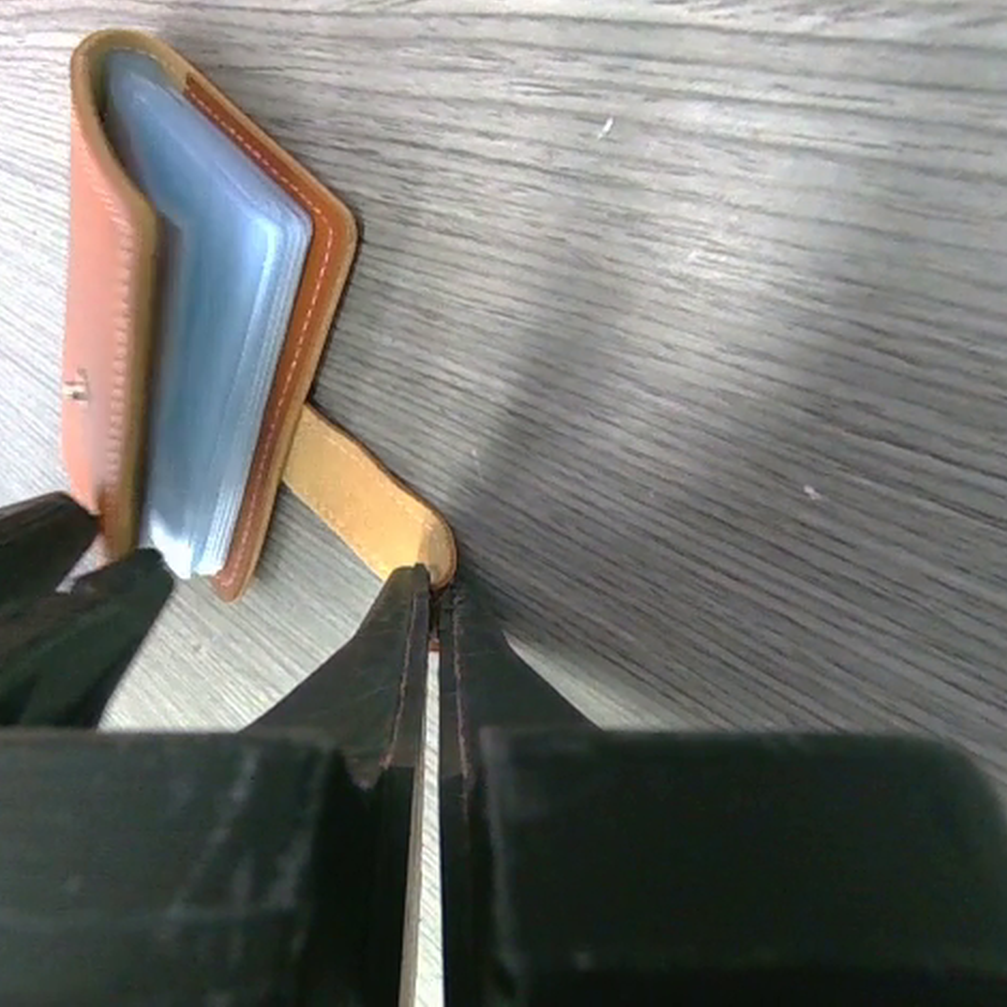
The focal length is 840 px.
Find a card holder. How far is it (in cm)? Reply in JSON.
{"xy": [213, 247], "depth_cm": 14.5}
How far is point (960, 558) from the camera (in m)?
0.092
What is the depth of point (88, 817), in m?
0.032
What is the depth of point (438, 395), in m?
0.143
